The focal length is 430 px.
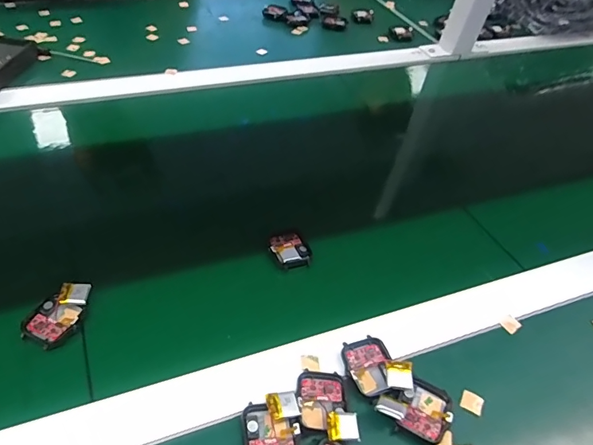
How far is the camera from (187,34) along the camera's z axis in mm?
716

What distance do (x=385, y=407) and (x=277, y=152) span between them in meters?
0.83

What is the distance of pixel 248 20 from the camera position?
78.5 centimetres

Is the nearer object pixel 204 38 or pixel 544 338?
pixel 544 338

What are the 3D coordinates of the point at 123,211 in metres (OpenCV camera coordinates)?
(-0.424, -0.024, 1.014)

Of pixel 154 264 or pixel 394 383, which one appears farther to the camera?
pixel 154 264

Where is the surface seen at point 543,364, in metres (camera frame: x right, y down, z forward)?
(0.205, 0.120, 0.375)

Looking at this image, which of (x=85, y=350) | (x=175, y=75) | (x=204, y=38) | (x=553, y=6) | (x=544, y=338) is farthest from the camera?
(x=553, y=6)

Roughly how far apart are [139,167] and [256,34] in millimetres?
448

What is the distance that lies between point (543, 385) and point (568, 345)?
0.05m

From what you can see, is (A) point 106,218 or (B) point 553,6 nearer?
(B) point 553,6

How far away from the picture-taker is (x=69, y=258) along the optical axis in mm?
940

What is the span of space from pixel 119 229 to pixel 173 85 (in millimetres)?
517

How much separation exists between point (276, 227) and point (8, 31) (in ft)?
2.25

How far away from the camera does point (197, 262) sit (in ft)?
3.58

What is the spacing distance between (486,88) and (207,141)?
0.64 metres

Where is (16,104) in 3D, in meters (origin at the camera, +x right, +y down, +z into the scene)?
(-0.356, -0.149, 0.527)

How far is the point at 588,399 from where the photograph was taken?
1.179 feet

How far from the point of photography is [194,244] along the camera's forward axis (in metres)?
1.09

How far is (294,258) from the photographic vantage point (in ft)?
1.34

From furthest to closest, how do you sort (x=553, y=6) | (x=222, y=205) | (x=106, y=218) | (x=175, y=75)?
(x=222, y=205) → (x=106, y=218) → (x=553, y=6) → (x=175, y=75)

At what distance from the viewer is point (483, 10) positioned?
0.74 meters

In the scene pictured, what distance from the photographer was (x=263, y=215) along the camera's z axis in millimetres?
1115
